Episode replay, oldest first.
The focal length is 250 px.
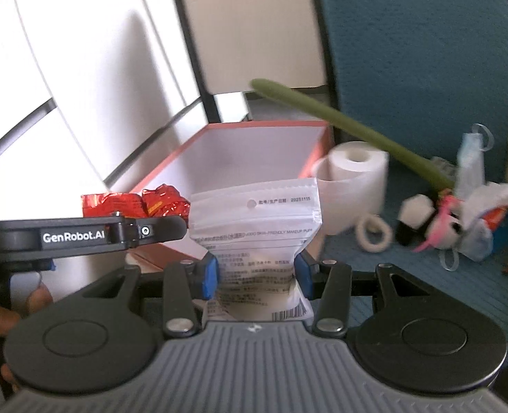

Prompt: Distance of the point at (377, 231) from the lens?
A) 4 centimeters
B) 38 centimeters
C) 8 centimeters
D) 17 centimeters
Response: B)

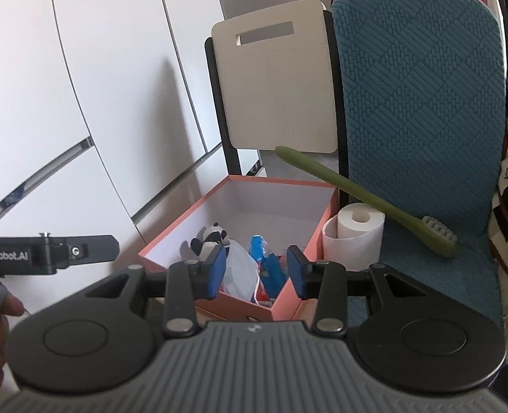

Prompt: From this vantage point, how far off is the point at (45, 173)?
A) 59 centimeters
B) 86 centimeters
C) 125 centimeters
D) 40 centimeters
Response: D)

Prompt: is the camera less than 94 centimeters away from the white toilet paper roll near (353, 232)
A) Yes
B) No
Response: A)

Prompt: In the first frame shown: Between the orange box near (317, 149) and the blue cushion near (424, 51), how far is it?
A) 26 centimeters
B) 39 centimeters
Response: A)

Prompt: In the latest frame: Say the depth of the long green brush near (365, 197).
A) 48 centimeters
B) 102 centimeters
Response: A)

